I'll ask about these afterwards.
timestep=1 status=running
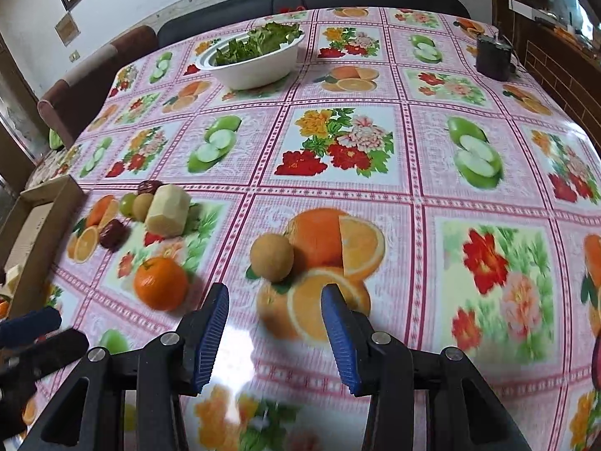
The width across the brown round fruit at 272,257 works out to 1 inch.
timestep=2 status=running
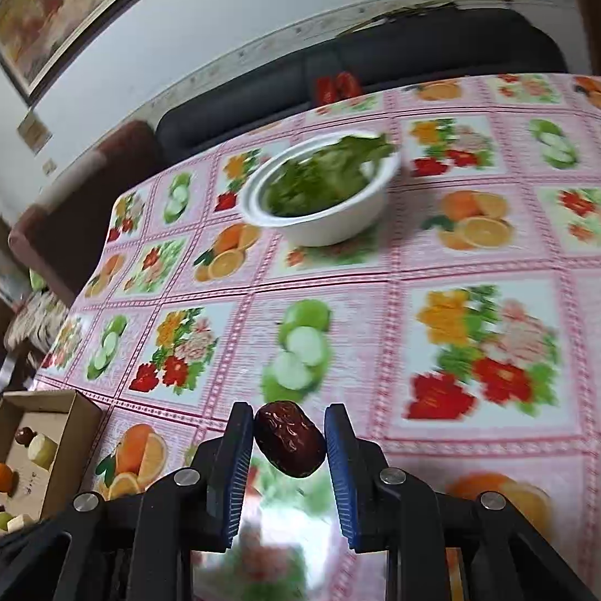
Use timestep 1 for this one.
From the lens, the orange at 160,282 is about 6 inches away.
